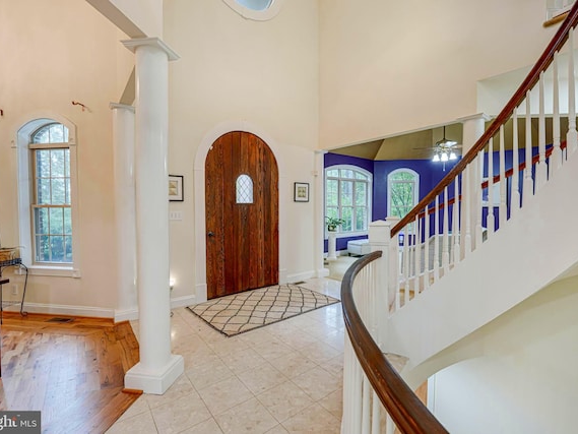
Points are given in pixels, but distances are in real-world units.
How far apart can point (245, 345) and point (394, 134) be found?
10.6 ft

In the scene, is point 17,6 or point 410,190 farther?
point 410,190

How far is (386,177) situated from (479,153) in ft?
20.1

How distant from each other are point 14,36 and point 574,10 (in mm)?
5312

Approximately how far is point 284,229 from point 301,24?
11.3 feet

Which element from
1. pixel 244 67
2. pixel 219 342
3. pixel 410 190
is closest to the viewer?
pixel 219 342

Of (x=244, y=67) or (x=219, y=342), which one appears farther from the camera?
(x=244, y=67)

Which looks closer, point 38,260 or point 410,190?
point 38,260

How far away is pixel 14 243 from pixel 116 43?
8.88 feet

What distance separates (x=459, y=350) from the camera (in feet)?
8.81

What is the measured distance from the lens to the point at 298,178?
4.93 meters

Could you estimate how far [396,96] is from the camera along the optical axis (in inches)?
153

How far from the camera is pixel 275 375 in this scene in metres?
2.21

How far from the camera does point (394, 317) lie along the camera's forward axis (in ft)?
8.61

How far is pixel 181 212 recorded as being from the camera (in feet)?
12.4

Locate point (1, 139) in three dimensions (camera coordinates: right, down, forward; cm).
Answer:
(-351, -95, 366)

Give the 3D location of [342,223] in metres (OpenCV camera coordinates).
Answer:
(1.41, 0.16, 7.55)

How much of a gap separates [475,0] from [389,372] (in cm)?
393

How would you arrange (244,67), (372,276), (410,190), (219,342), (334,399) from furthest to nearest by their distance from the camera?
(410,190) → (244,67) → (219,342) → (372,276) → (334,399)

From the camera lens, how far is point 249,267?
4387 millimetres

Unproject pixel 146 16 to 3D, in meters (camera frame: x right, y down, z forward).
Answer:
(-0.93, -1.31, 1.94)

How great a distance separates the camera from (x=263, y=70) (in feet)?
14.8

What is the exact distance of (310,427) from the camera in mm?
1686
